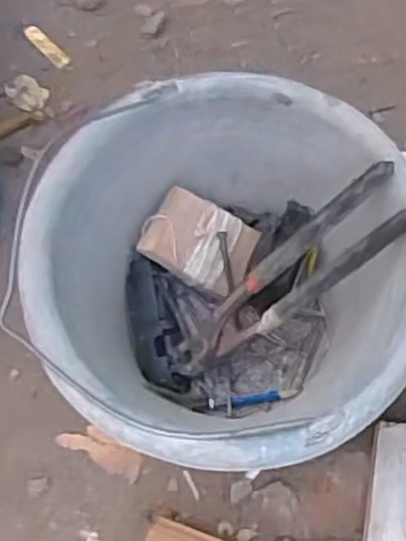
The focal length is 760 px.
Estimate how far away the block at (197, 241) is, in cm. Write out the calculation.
Endpoints: (148, 218), (245, 276)
Actual size ≈ 8.7 cm
Apparent size = √((245 − 148)² + (276 − 218)²) = 113 px
Depth = focal length × actual size ÷ apparent size = 760 × 8.7 ÷ 113 = 58.5 cm
